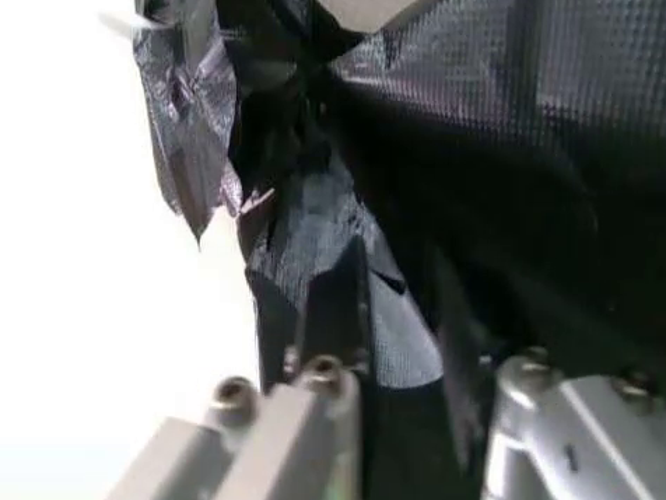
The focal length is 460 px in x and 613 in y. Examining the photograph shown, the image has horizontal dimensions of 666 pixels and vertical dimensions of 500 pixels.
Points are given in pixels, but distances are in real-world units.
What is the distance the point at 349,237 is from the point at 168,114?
0.183 ft

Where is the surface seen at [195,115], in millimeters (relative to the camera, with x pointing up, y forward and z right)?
(26, 120, -36)

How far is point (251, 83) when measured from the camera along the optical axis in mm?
115

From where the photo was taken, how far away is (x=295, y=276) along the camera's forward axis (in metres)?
0.134

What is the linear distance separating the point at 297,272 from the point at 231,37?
0.051m

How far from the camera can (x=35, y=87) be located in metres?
0.222

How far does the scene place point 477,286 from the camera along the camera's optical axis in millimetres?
110

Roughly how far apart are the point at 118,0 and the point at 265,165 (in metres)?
0.104

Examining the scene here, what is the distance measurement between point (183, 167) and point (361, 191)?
1.96 inches

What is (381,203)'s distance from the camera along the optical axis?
0.129 metres

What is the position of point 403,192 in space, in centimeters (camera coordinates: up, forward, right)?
(1.2, 13.0, 2.0)

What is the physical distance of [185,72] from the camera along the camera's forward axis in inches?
4.70

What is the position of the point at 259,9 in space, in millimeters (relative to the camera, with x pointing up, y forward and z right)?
(46, 117, -19)

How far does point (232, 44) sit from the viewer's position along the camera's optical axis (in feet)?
0.368

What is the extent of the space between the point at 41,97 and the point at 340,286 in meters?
0.189

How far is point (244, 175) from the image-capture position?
0.125m

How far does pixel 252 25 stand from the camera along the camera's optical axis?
115 mm
